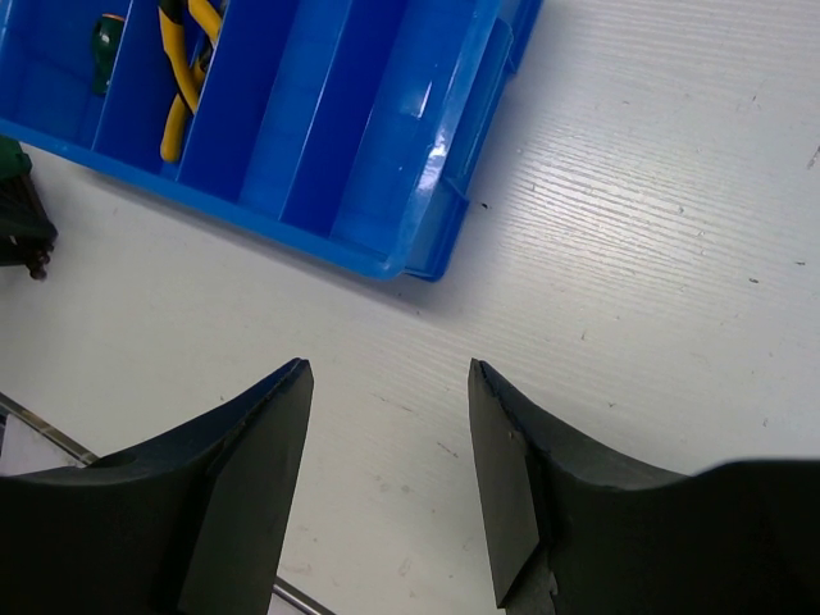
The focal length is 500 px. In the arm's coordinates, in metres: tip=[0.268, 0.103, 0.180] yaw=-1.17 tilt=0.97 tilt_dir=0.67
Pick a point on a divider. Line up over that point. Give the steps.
Divider: pixel (254, 32)
Going straight down, the gripper lands at: (498, 351)
Error right in the picture ≈ -0.154 m
Error up in the picture ≈ 0.209 m
Picture right, in the arm's axes = (cos(yaw), sin(yaw)) = (cos(-1.17), sin(-1.17)) = (0.390, -0.921)
Picture up, in the arm's axes = (-sin(yaw), cos(yaw)) = (0.921, 0.390)
Move = error right × picture right + error up × picture up = -0.154 × (0.390, -0.921) + 0.209 × (0.921, 0.390) = (0.132, 0.223) m
Goal = tip + move = (0.268, 0.103) + (0.132, 0.223) = (0.400, 0.326) m
Length of the move = √(0.132² + 0.223²) = 0.259 m
Lined up to begin with (within 0.02 m)? 0.259 ≥ 0.02, so no
